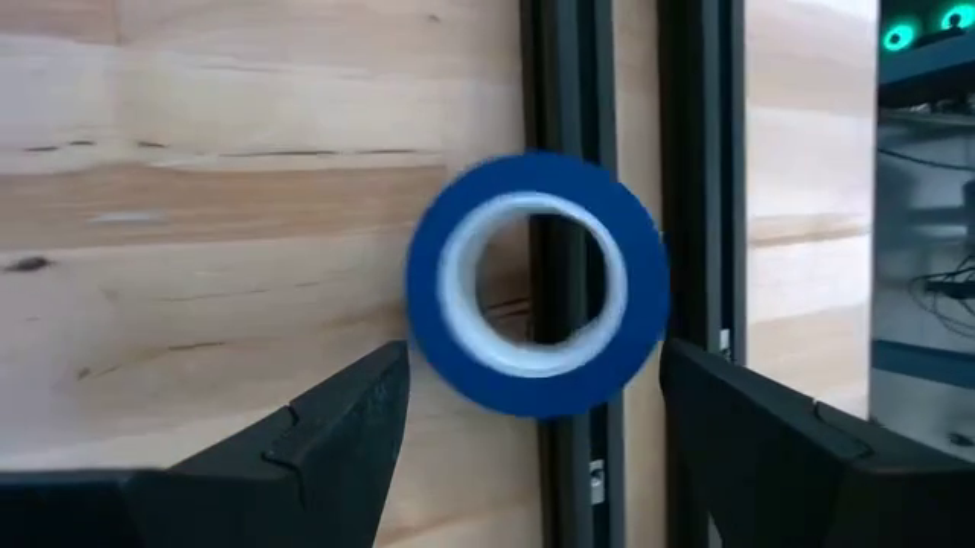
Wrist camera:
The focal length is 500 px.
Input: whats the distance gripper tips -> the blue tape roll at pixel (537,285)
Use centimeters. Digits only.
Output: 5.1
